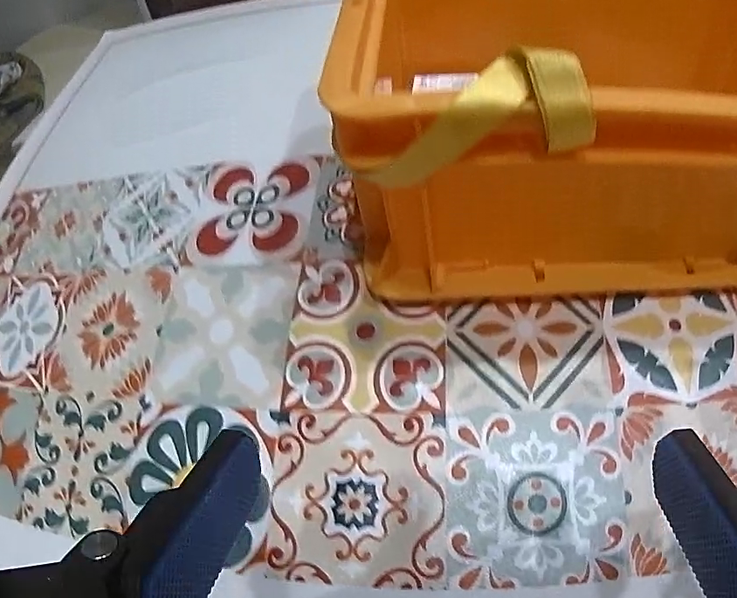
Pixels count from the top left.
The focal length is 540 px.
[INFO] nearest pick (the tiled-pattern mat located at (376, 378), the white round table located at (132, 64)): tiled-pattern mat
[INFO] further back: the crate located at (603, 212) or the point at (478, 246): point at (478, 246)
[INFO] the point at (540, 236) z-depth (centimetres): 27.3
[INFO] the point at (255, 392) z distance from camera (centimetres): 30.5
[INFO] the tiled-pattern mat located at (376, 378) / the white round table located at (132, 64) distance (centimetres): 49.9
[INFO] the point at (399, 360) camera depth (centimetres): 30.1
